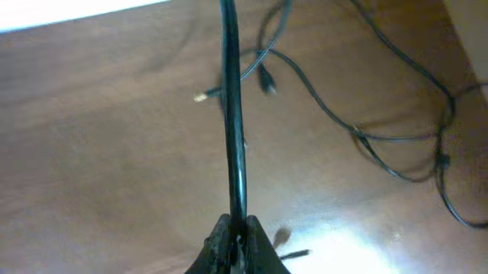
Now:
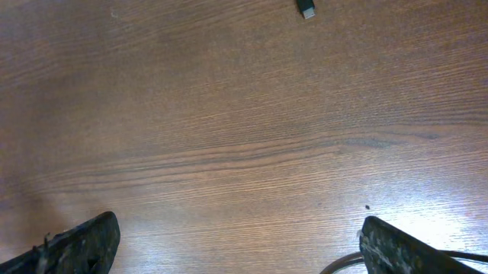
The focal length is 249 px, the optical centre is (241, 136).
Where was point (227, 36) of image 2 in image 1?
[182, 161]
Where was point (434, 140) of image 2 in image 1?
[332, 219]
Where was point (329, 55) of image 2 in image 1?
[259, 170]
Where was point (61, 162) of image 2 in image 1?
out of view
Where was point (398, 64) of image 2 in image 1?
[302, 172]
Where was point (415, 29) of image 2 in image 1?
[307, 150]
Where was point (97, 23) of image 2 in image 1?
[58, 156]
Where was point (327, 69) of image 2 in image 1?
[259, 180]
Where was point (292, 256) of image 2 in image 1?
out of view
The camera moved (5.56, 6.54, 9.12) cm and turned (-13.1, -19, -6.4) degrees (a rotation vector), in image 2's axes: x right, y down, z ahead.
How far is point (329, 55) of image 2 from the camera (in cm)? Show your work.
Match in image 1: (259, 170)
Lens distortion: small
With the camera's turn undone = (259, 170) rotated by (13.1, 19, 6.4) degrees = (346, 120)
Parallax in y = 120 − 55 = 65 px
Pixels from centre = 120 − 136 = -16 px
Depth = (focal length × move down − pixels from centre × move ahead) / parallax = (249 × 6.54 − (-16) × 9.12) / 65 = (1628.46 − (-145.92)) / 65 = 1774.38 / 65 = 27.3 cm
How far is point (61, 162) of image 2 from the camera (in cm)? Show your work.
Match in image 1: out of view, so can't triangulate
Depth by eye ≈ 34.3 cm
